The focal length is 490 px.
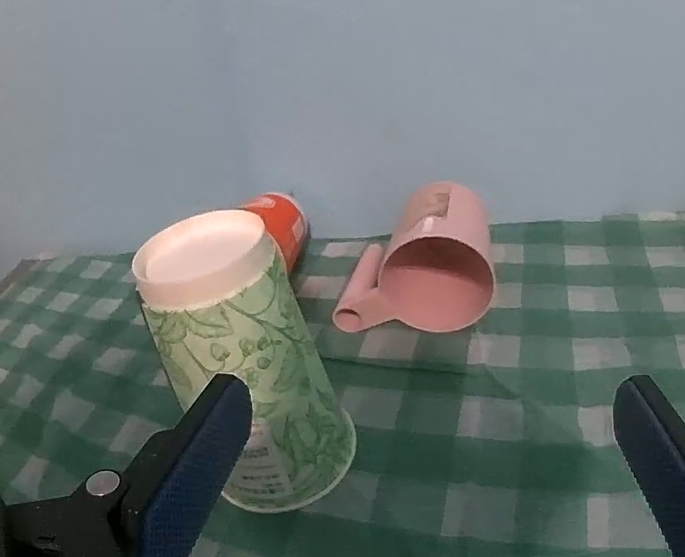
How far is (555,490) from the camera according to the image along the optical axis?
0.207 metres

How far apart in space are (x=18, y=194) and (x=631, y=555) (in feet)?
2.261

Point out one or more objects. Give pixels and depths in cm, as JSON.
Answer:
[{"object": "tall green leaf-patterned paper cup", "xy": [240, 356], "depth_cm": 19.0}, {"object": "green-and-white checked tablecloth", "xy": [533, 490], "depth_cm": 21.0}, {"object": "handle", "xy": [359, 291], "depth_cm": 35.1}]

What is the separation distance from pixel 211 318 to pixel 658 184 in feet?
1.255

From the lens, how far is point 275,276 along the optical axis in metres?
0.196

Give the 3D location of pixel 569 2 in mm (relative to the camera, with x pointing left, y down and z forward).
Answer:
(-164, -210, 302)

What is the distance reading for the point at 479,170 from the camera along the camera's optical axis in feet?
1.304

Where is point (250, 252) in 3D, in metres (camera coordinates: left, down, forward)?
(0.035, -0.009, 0.184)

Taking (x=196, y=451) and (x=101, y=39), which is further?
(x=101, y=39)

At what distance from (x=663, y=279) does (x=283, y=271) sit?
11.28 inches

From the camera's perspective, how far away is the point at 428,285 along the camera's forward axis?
1.169 ft

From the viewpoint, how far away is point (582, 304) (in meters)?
0.316

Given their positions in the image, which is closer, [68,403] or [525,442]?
[525,442]

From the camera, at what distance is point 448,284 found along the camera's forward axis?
0.357 meters

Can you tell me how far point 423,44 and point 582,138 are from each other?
152mm

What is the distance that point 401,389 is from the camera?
289mm

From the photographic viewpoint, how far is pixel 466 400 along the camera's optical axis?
27.0 centimetres

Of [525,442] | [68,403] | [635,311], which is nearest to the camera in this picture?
[525,442]
